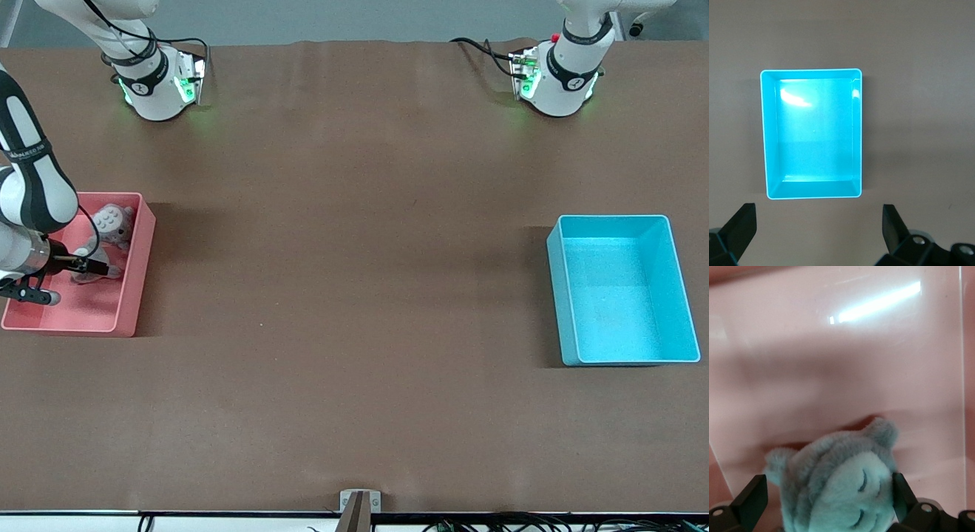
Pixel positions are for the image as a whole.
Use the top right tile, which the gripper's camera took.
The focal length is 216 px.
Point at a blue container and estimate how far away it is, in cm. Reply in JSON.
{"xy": [812, 133], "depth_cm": 62.6}
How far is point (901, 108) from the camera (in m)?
0.624
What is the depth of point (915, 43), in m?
0.602
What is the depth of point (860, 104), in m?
0.530
